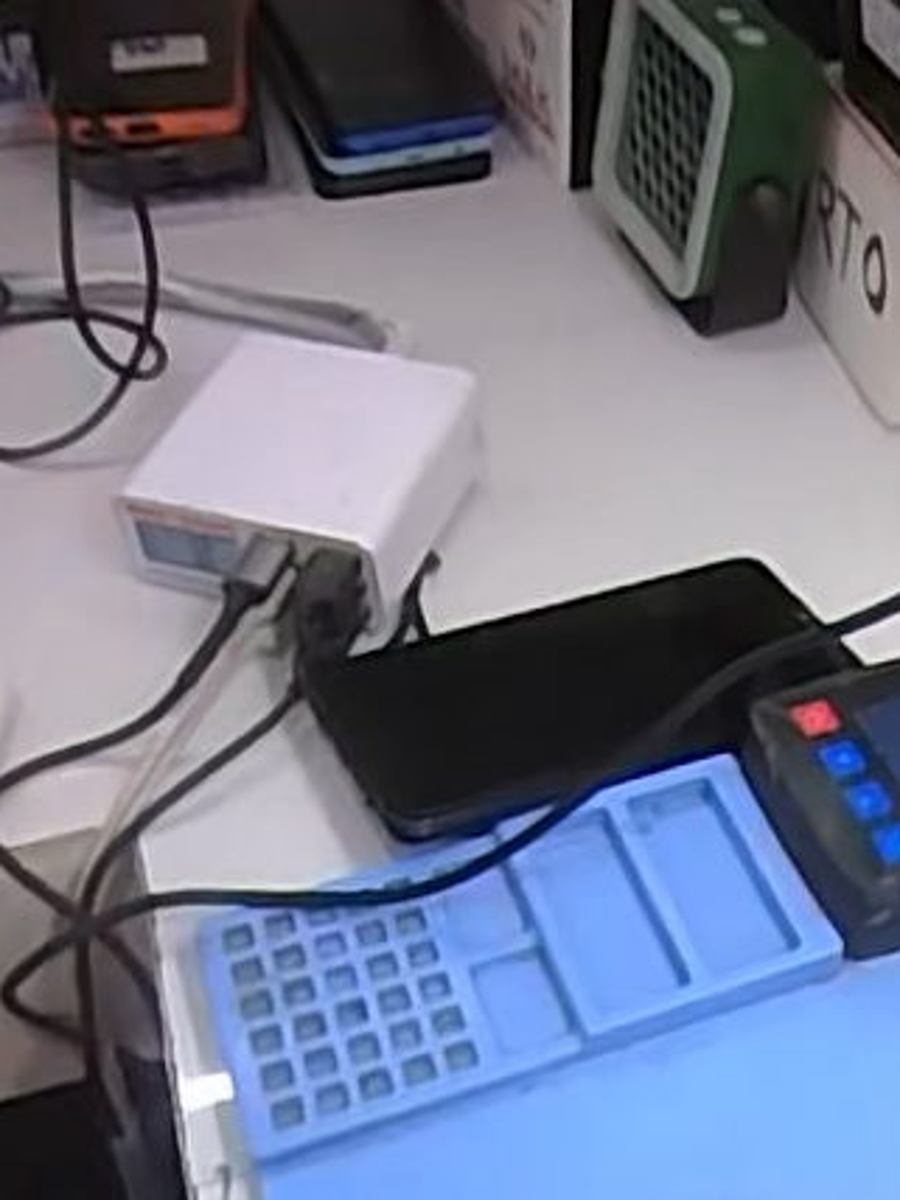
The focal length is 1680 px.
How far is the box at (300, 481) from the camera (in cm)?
53.4
